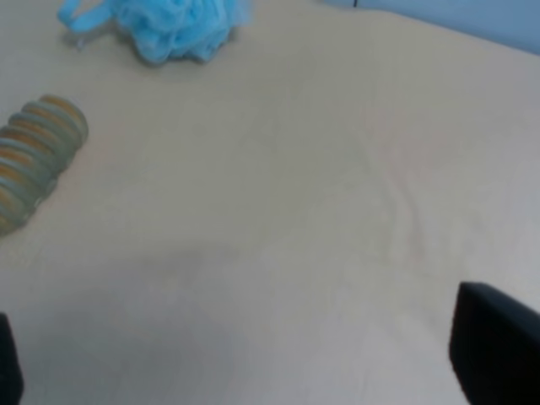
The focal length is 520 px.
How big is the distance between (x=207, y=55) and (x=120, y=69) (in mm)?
89

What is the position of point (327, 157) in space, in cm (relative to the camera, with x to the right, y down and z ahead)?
(4.9, -5.2, 47.7)

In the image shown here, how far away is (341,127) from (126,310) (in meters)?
0.26

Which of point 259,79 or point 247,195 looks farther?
point 259,79

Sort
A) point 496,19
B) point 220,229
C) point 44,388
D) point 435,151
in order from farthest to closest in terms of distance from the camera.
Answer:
point 496,19, point 435,151, point 220,229, point 44,388

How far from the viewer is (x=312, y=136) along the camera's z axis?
1.610 feet

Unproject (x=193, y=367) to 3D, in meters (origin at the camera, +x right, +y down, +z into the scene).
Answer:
(-0.057, 0.107, 0.362)

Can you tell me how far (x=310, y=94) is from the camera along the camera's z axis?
522mm

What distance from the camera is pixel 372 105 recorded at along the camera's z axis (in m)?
0.52

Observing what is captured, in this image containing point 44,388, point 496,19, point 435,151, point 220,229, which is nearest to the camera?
point 44,388

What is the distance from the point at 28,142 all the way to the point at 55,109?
39mm

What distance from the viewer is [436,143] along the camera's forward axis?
1.620ft

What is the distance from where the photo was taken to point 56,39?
0.55 m

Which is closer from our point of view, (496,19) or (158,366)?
(158,366)

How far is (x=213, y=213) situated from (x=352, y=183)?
0.13m

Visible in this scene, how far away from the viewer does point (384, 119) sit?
508 mm

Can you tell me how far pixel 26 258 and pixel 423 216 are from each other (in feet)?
1.06

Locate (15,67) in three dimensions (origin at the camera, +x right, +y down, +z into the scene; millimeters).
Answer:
(-258, -146, 521)

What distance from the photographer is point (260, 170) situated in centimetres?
46.4

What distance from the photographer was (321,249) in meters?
0.42

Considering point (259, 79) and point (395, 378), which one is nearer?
point (395, 378)

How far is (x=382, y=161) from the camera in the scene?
478 mm

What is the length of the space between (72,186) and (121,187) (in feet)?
0.13
